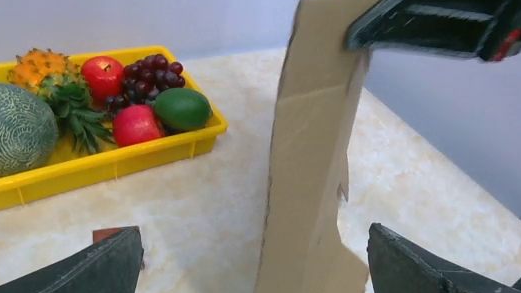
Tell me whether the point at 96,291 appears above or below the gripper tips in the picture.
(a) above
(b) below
(b) below
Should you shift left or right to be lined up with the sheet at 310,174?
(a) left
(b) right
(b) right
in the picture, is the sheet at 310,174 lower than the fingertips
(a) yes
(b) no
(b) no
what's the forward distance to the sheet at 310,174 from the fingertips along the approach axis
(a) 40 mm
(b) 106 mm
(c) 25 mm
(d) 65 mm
(b) 106 mm
